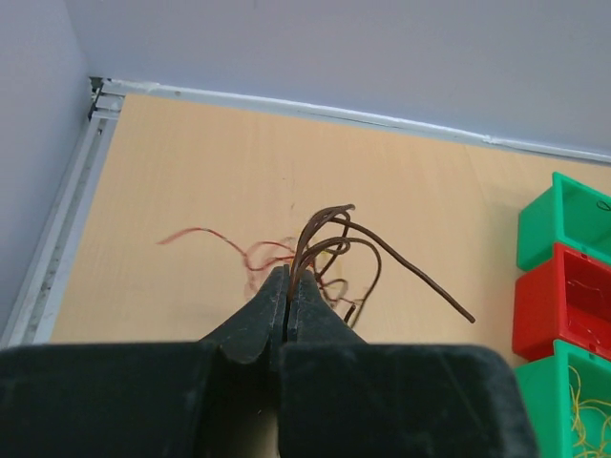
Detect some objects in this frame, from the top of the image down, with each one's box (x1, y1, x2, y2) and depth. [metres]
green plastic bin: [517, 173, 611, 271]; 0.506 m
red wire: [158, 227, 294, 293]; 0.406 m
red plastic bin: [513, 243, 611, 361]; 0.457 m
green plastic bin: [516, 340, 611, 458]; 0.341 m

